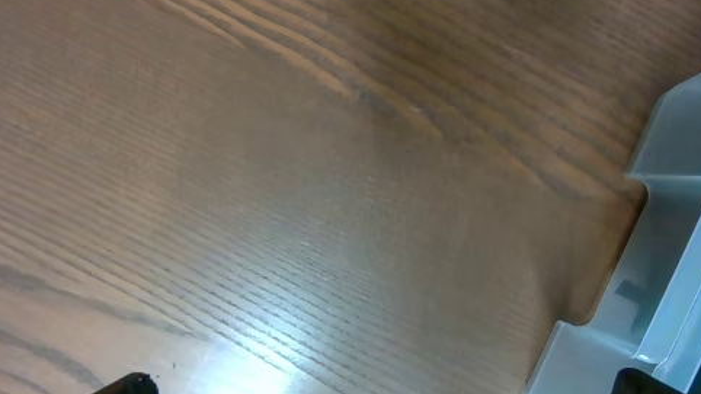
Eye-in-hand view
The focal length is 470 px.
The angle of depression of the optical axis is 89 deg.
